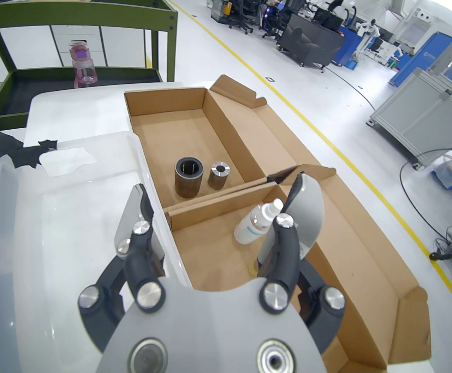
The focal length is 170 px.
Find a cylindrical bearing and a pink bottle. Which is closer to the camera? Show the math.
Cylindrical bearing: pixel (184, 183), depth ≈ 30.4 cm
Pink bottle: pixel (82, 61), depth ≈ 59.4 cm
Compare the depths: 30.4 < 59.4
Closer: cylindrical bearing
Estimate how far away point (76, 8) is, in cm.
38.4
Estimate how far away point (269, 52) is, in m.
3.040
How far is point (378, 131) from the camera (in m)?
2.258
